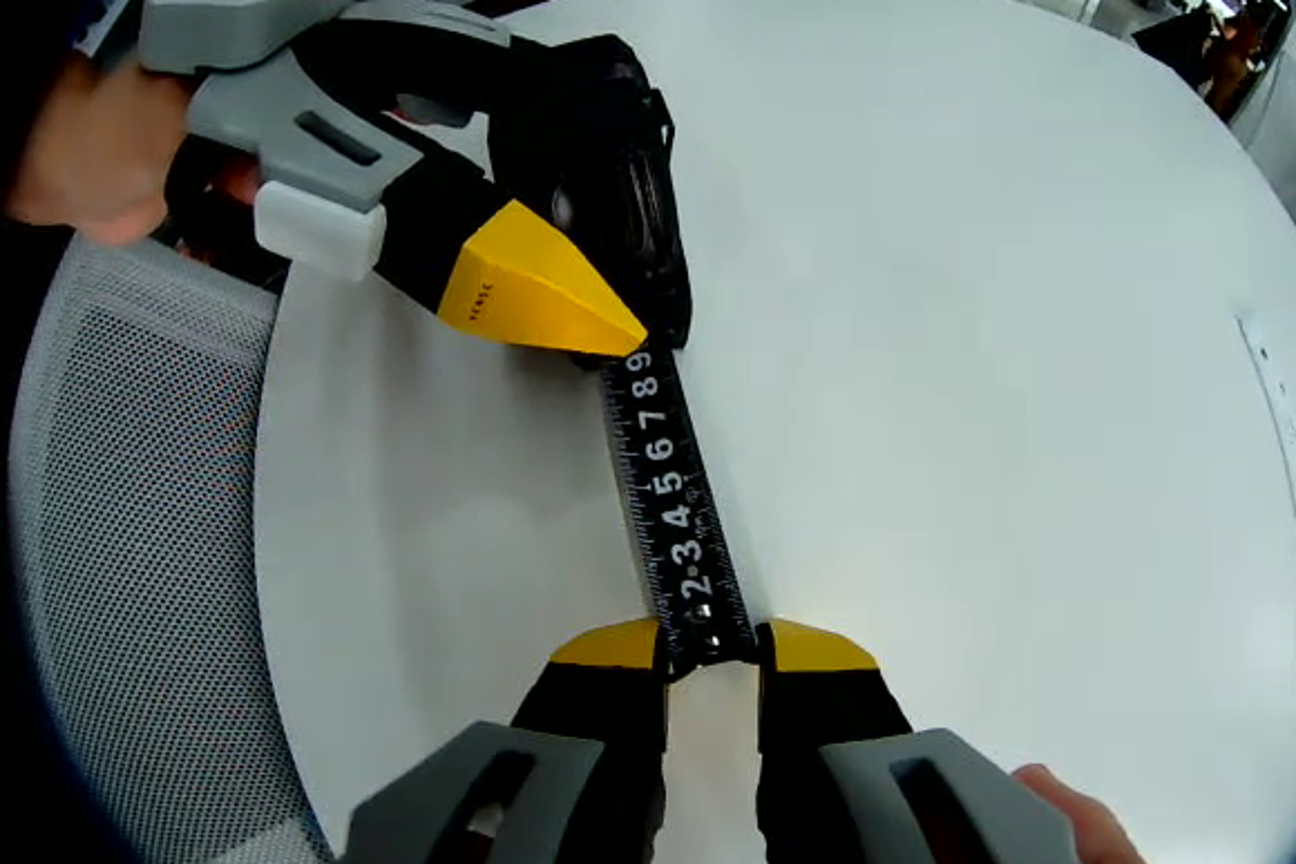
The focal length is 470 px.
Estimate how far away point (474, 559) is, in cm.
13.5
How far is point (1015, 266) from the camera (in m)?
0.168
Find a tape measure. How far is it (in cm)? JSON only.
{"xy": [669, 498], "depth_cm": 11.4}
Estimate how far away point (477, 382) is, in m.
0.158
